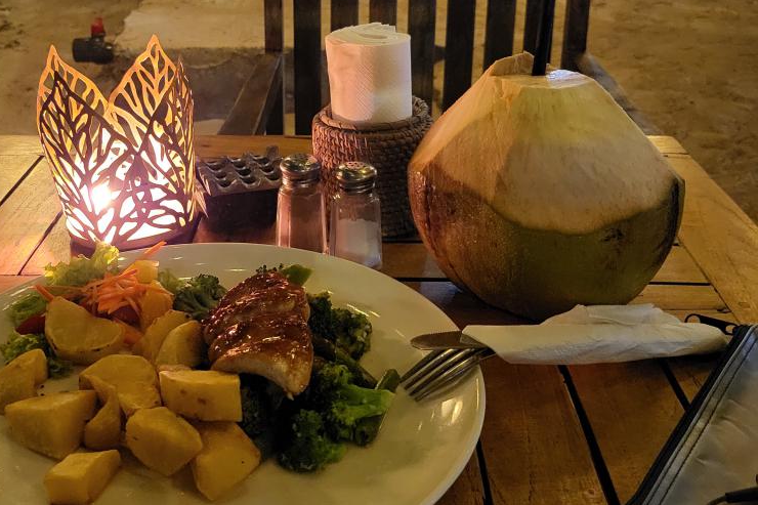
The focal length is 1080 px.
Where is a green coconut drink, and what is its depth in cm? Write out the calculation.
Location: (543, 193)
Endpoints: (425, 137), (667, 253)
Span in the image = sqrt((667 - 425)^2 + (253 - 137)^2) = 268 px
Real span ≈ 15.9 cm
Distance = focal length * real span / span in the image = 1080 * 15.9 / 268 = 64.1 cm
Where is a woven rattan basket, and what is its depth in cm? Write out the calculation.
Location: (378, 155)
Endpoints: (327, 108), (412, 232)
Span in the image = sqrt((412 - 327)^2 + (232 - 108)^2) = 150 px
Real span ≈ 11.0 cm
Distance = focal length * real span / span in the image = 1080 * 11.0 / 150 = 79.2 cm
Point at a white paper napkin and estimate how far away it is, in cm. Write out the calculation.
Location: (598, 337)
Endpoints: (467, 337), (724, 334)
Span in the image = sqrt((724 - 467)^2 + (337 - 334)^2) = 257 px
Real span ≈ 14.7 cm
Distance = focal length * real span / span in the image = 1080 * 14.7 / 257 = 61.8 cm
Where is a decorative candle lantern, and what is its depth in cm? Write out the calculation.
Location: (121, 152)
Endpoints: (53, 47), (142, 246)
Span in the image = sqrt((142 - 53)^2 + (246 - 47)^2) = 218 px
Real span ≈ 14.8 cm
Distance = focal length * real span / span in the image = 1080 * 14.8 / 218 = 73.3 cm
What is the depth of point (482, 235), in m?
0.648
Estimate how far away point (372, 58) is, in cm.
76.1
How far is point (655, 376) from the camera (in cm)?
63.1
